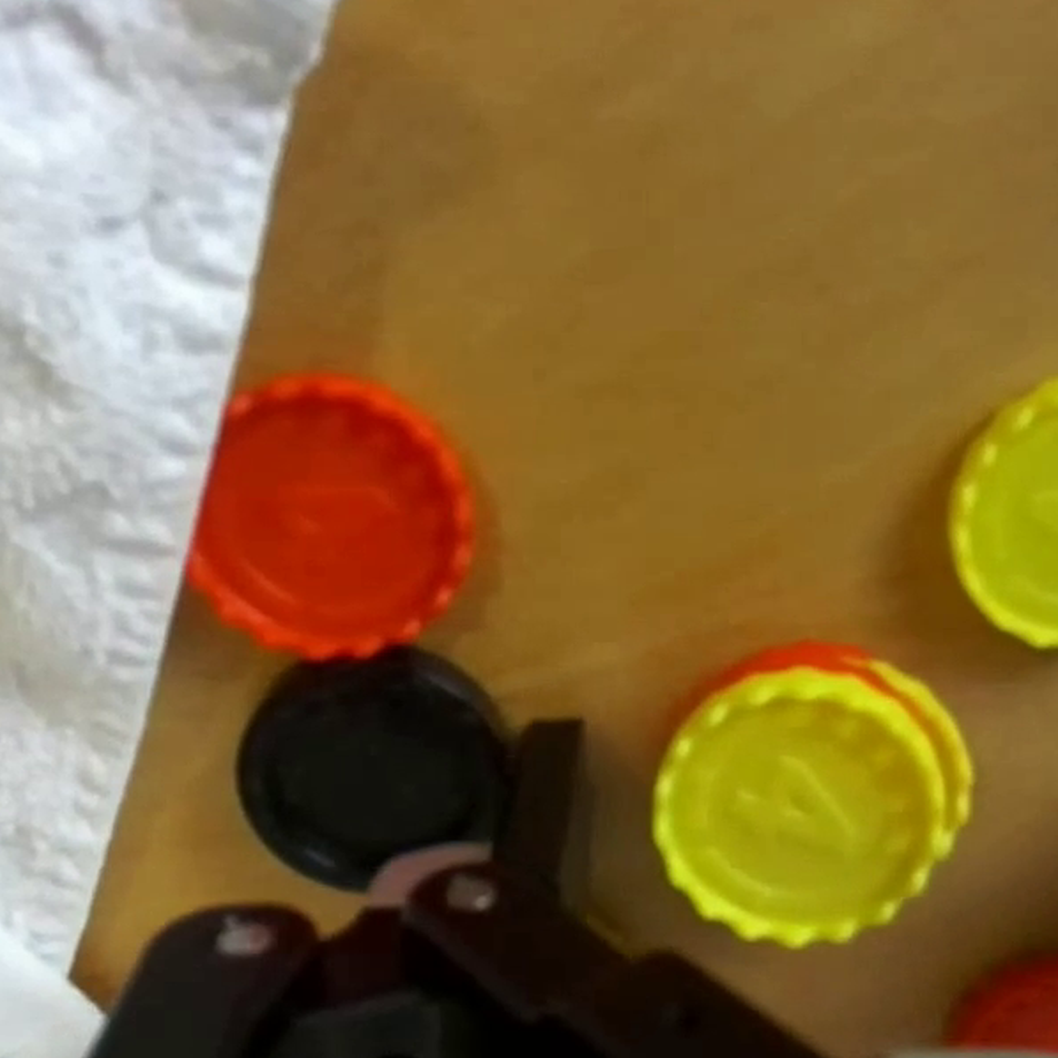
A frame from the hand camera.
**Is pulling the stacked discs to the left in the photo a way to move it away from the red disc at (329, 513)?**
no

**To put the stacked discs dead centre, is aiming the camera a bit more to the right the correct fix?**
yes

